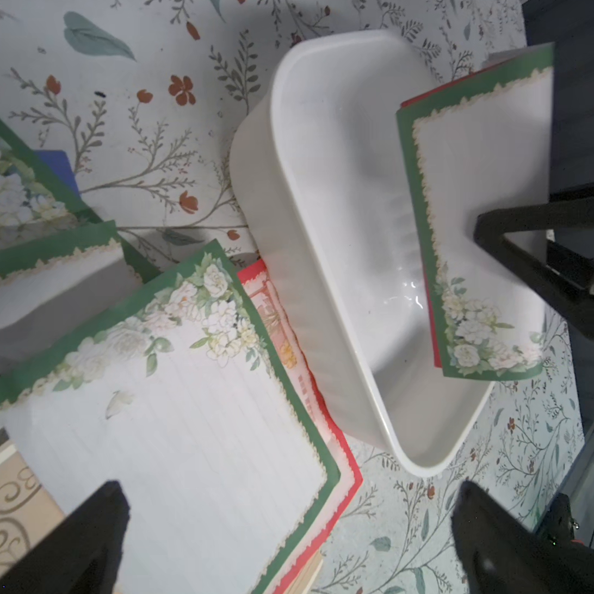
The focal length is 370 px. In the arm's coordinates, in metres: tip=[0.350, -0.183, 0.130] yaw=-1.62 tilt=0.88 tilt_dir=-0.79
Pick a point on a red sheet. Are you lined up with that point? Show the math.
Red sheet: at (442, 89)
Spot straight below the gripper: (160, 433)
Gap right in the image ≈ 0.110 m
Gap up in the image ≈ 0.160 m
Image right, in the arm's axes = (cos(yaw), sin(yaw)) = (cos(-1.62), sin(-1.62)) = (-0.049, -0.999)
Image up, in the arm's axes = (-sin(yaw), cos(yaw)) = (0.999, -0.049)
Move = gap right × image right + gap up × image up = 0.110 × (-0.049, -0.999) + 0.160 × (0.999, -0.049) = (0.154, -0.118) m
New position = tip + move = (0.350, -0.183) + (0.154, -0.118) = (0.504, -0.301) m
Distance to move = √(0.154² + (-0.118)²) = 0.194 m
Lined up (within 0.02 m)? 0.194 ≥ 0.02, so no
